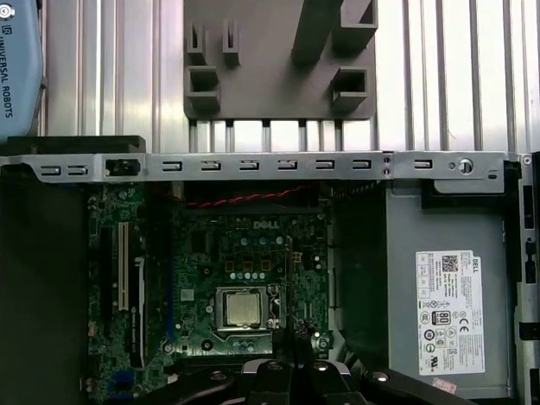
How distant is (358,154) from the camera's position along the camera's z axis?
0.657 ft

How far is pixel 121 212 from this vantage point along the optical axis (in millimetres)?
346

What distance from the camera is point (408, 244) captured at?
21.4 centimetres

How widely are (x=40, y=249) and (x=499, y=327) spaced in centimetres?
32.7

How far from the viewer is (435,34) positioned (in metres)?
0.385

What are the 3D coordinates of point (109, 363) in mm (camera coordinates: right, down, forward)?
(-161, 162, 337)

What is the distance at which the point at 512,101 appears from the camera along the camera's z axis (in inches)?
15.13

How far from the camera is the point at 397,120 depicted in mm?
378

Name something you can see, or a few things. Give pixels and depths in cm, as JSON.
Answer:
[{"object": "CPU socket", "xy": [243, 306], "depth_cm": 34.1}]

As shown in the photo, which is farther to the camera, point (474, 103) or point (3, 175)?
point (474, 103)

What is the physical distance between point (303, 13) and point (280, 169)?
16.8 cm

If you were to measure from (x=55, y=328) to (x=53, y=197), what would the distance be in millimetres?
110

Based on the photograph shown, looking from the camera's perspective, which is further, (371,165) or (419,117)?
(419,117)

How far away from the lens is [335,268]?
0.356 m

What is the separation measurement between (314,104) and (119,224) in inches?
9.25

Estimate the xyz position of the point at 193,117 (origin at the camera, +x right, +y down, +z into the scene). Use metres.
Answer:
(-0.081, -0.091, 0.365)

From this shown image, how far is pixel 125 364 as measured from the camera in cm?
33.8
